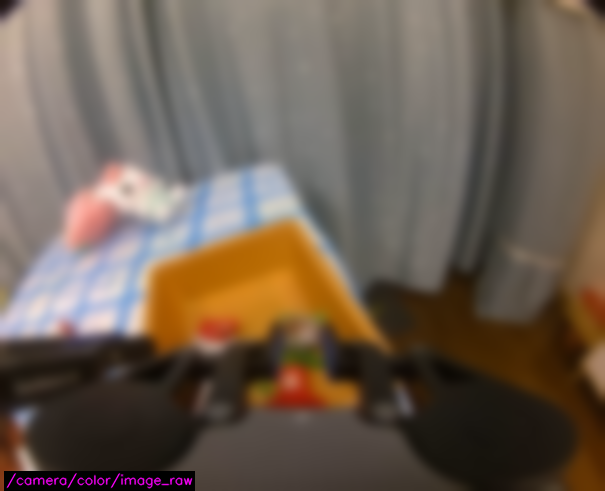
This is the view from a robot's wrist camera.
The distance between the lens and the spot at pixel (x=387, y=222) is 110cm.
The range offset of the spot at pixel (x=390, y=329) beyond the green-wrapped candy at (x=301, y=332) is 102cm.
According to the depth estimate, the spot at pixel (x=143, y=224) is 60cm from the camera.
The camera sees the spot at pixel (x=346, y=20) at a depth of 59cm.
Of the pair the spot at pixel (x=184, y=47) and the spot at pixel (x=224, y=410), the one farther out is the spot at pixel (x=184, y=47).
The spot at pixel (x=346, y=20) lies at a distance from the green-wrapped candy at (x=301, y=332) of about 88cm.
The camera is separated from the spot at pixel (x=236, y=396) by 6cm.
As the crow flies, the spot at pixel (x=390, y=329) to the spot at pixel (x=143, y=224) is 101cm.
